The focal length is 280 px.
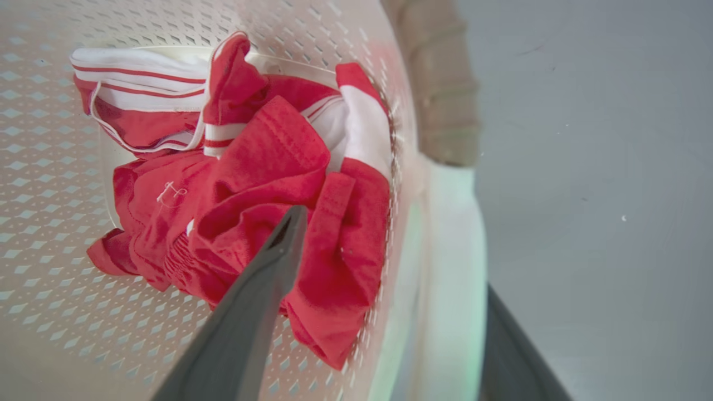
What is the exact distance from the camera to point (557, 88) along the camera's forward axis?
185 millimetres

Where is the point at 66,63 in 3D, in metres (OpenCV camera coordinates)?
(-0.229, -0.107, 0.207)

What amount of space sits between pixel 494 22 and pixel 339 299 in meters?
0.206

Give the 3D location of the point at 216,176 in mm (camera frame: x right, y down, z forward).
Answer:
(-75, -11, 150)

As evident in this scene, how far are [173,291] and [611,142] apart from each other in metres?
0.361

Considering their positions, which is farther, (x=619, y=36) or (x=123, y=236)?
(x=123, y=236)

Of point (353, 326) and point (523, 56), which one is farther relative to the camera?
point (523, 56)

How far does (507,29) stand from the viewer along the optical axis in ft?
0.600

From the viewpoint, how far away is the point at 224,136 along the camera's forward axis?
16.1 cm

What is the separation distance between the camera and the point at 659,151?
7.04 inches

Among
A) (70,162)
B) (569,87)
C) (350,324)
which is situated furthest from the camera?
(70,162)

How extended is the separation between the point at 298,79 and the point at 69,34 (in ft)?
0.569

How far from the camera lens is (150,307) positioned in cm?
21.9

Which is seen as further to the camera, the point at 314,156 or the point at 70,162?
the point at 70,162

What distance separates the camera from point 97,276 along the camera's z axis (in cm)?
22.8

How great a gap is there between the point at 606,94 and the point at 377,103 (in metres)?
0.158

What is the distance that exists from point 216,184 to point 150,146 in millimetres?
117

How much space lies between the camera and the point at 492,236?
0.213 metres

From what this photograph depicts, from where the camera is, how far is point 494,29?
184mm

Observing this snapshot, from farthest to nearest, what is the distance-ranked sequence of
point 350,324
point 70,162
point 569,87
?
point 70,162 → point 569,87 → point 350,324

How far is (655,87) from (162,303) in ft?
1.313

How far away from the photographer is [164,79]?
0.703ft

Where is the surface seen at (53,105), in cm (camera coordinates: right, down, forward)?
(-24.8, -7.5, 21.4)
